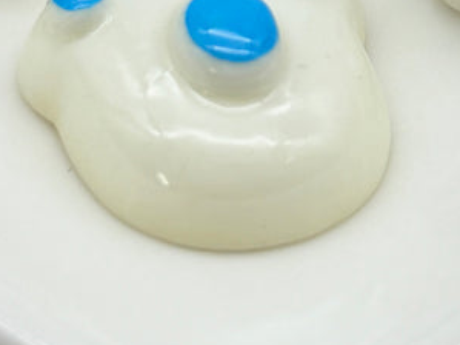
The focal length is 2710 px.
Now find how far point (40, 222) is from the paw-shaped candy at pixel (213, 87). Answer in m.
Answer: Estimated: 0.013 meters.
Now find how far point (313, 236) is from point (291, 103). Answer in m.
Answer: Estimated: 0.008 meters.
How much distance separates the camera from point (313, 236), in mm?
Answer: I'd say 160 millimeters.
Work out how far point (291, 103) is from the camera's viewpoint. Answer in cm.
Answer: 15.9 centimeters from the camera.
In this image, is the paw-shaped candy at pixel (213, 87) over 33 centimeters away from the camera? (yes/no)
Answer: no
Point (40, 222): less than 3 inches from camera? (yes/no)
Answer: no
